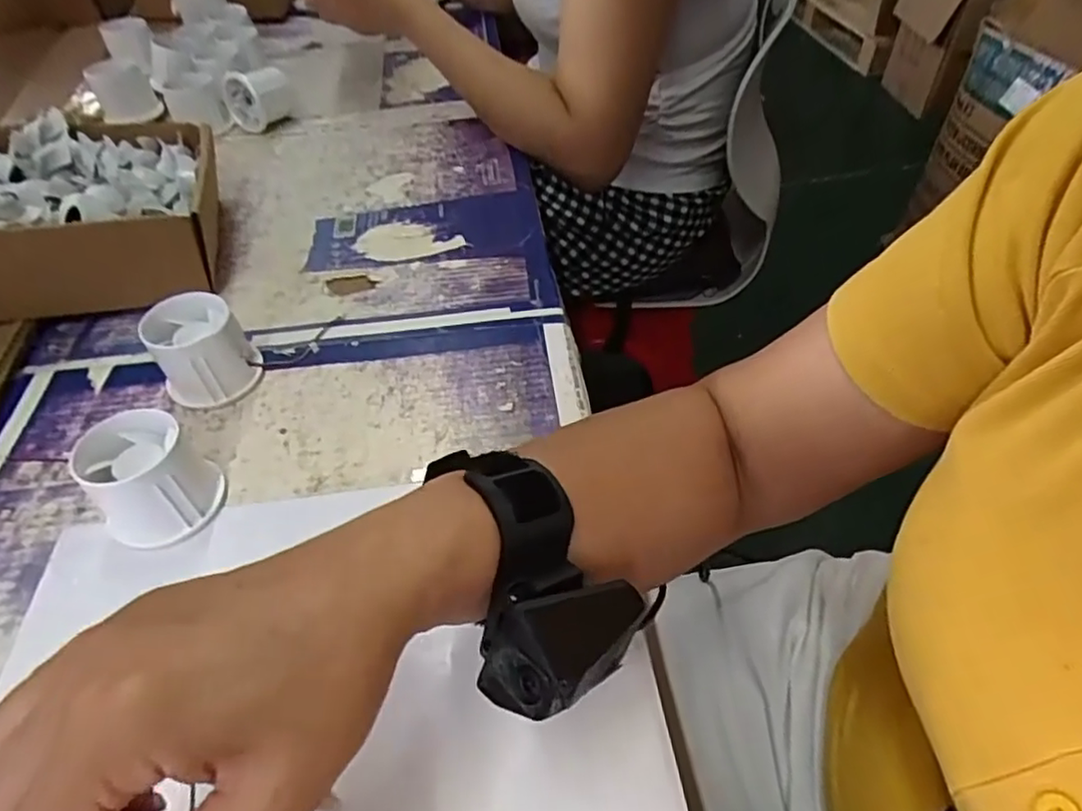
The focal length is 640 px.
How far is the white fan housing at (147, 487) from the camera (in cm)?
33.3
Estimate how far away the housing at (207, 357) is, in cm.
39.9
